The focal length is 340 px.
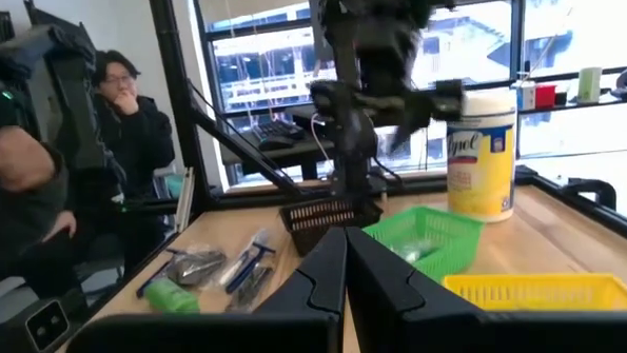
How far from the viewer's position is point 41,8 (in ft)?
7.815

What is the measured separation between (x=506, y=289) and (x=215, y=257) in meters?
0.407

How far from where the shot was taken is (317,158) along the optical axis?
1093mm

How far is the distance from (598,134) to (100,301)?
4.068m

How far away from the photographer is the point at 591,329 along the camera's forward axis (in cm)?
3.5

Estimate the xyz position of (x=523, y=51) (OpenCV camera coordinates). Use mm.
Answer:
(2002, -1198, 3249)

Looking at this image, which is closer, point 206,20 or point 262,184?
point 262,184

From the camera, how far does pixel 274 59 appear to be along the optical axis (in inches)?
135.31

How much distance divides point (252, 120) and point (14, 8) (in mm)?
1952

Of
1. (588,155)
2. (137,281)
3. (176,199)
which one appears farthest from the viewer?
(588,155)

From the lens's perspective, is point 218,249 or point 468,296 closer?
point 468,296

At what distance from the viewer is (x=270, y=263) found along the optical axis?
0.523 m

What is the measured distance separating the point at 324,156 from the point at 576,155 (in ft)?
10.858

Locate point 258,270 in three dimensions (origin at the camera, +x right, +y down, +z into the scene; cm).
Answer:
(-8.1, 13.9, 50.6)

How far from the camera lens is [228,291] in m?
0.461

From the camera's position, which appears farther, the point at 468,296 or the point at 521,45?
the point at 521,45

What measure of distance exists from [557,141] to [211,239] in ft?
11.999

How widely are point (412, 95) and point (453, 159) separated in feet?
0.784

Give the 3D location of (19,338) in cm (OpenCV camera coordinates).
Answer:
(-30.9, 17.1, 35.8)

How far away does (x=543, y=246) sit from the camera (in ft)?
1.574

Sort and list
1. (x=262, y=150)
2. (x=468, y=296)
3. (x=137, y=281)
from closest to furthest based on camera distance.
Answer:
(x=468, y=296)
(x=137, y=281)
(x=262, y=150)

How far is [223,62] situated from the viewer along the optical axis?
3507 millimetres

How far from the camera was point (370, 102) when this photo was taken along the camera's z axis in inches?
15.74
